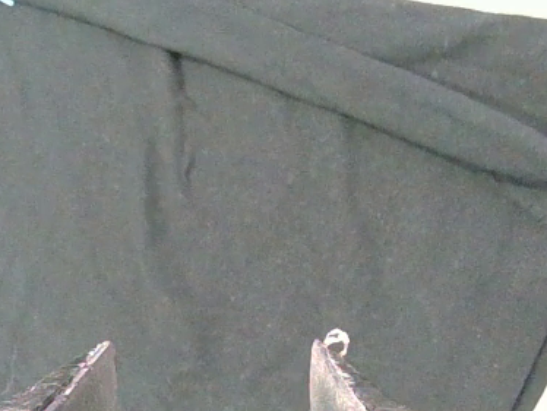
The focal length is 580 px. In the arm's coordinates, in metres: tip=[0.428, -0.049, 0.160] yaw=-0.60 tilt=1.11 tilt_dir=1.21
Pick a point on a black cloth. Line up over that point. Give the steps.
Black cloth: pixel (195, 164)
Spot straight below the gripper: (351, 373)
Gap right in the picture ≈ -0.087 m
Gap up in the picture ≈ 0.121 m
Picture right, in the arm's axes = (cos(yaw), sin(yaw)) = (cos(-0.60), sin(-0.60)) = (0.825, -0.565)
Picture up, in the arm's axes = (-sin(yaw), cos(yaw)) = (0.565, 0.825)
Move = gap right · picture right + gap up · picture up = -0.087 · (0.825, -0.565) + 0.121 · (0.565, 0.825) = (-0.003, 0.149) m
New position = tip + move = (0.428, -0.049) + (-0.003, 0.149) = (0.425, 0.100) m
Length of the move = √((-0.003)² + 0.149²) = 0.149 m
Lined up before the move (within 0.02 m)? 0.149 ≥ 0.02, so no
